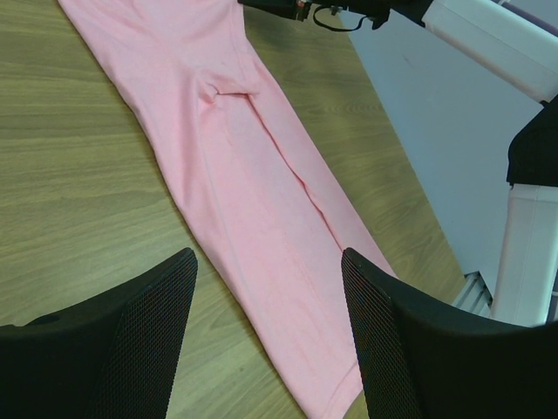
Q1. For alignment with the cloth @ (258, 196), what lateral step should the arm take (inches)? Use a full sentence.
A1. The left/right displacement of the cloth @ (258, 196) relative to the tool tip is 0.8 inches to the left.

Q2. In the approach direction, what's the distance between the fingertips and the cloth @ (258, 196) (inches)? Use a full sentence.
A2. Along the gripper's pointing direction, the cloth @ (258, 196) lies ahead of the fingertips by 7.4 inches.

